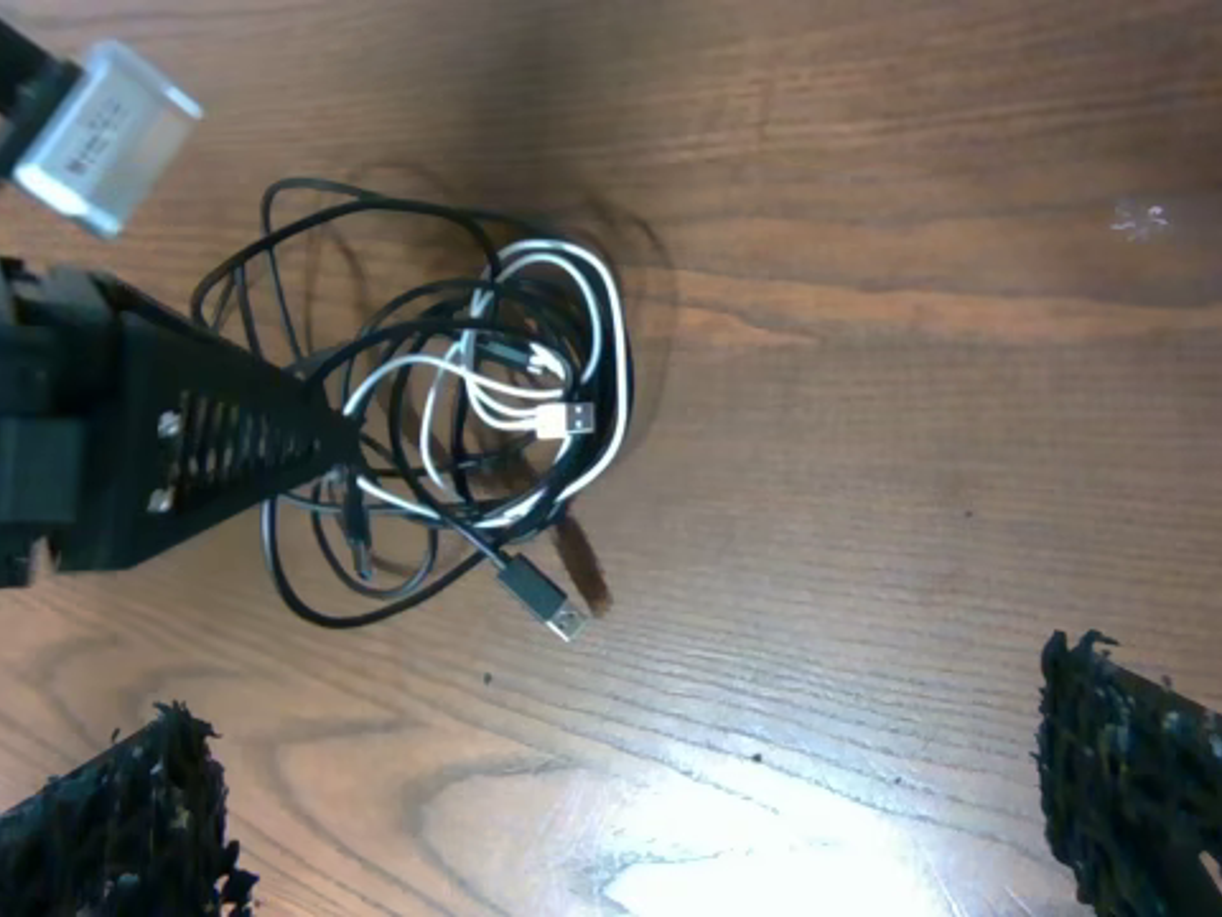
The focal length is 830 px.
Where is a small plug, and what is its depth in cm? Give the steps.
Position in the image: (535, 589)
Edges: (508, 563), (578, 633)
Size in pixels = sqrt((578 - 508)**2 + (633 - 563)**2) = 99 px
Physical size ~ 4.2 cm
Depth = focal length * physical size / size in pixels = 830 * 4.2 / 99 = 35.2 cm
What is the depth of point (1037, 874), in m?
0.268
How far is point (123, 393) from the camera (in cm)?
21.1
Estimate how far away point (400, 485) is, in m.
0.401
